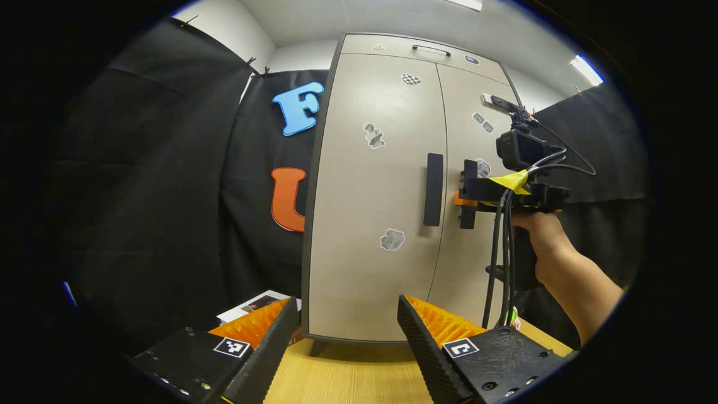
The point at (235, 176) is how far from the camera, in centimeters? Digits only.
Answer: 75.5
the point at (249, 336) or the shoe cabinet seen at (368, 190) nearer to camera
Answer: point at (249, 336)
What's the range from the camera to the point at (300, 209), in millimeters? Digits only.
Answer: 764
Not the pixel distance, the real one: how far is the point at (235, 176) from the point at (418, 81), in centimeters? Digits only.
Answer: 79.3
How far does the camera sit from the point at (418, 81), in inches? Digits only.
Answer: 14.4
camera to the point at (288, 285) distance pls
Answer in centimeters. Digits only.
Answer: 75.9
